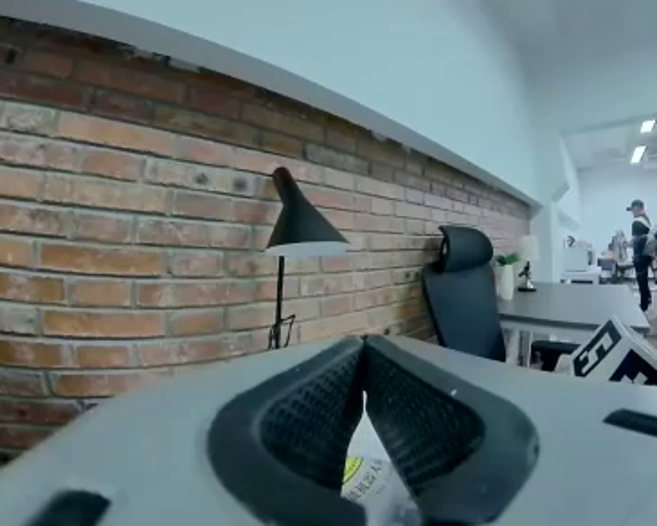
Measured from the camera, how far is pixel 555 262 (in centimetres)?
204.4

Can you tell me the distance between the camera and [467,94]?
0.977 metres

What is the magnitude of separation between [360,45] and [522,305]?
1.471 m

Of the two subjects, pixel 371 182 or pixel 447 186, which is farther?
pixel 447 186

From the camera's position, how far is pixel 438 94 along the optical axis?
2.706ft

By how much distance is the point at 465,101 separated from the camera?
0.966 meters

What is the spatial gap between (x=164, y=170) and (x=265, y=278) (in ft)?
1.059

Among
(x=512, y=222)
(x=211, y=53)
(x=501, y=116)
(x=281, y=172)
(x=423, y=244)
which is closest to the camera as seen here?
(x=211, y=53)

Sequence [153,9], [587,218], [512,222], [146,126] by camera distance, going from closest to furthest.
[153,9]
[146,126]
[512,222]
[587,218]

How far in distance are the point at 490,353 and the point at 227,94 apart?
129.0cm

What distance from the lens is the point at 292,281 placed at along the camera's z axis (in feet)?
2.279

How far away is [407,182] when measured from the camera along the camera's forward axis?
0.955 metres

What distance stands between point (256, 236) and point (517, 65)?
8.796ft

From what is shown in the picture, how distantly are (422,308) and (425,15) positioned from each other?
3.988 feet

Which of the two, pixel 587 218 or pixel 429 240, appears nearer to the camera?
pixel 429 240

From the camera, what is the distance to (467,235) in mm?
999

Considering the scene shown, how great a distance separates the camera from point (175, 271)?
528 millimetres

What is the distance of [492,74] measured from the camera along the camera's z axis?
1213mm

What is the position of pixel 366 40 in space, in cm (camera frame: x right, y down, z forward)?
(9.4, -61.8, 59.4)

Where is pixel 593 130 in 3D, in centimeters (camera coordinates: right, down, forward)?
(239.2, -108.4, 158.8)

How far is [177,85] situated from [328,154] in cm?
42.5

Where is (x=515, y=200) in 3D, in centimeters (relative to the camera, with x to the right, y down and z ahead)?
(148.9, -44.5, 182.6)

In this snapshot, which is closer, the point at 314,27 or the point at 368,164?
the point at 314,27
